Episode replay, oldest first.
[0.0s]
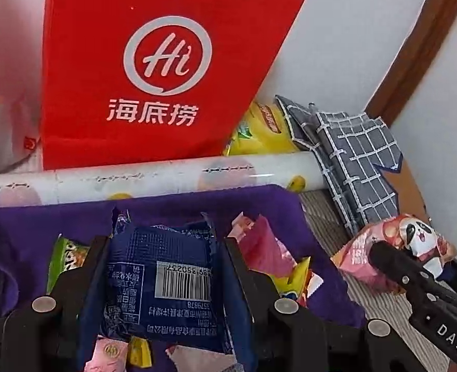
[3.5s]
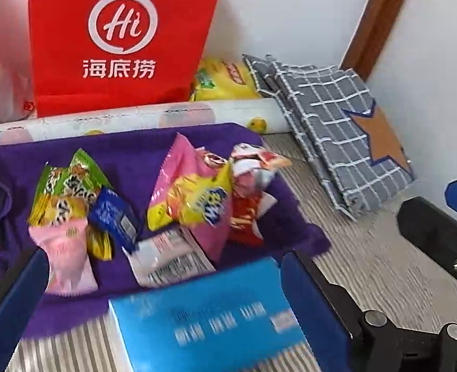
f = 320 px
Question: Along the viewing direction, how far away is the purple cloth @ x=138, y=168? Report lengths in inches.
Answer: 15.0 in

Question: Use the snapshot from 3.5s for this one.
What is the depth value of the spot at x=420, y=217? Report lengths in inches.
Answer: 4.7 in

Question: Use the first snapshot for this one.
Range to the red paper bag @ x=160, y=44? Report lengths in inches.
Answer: 10.1 in

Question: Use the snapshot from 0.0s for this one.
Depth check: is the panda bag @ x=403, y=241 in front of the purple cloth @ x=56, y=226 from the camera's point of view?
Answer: yes

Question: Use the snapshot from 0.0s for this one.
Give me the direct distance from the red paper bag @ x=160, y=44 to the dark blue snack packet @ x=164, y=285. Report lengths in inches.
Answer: 9.0 in

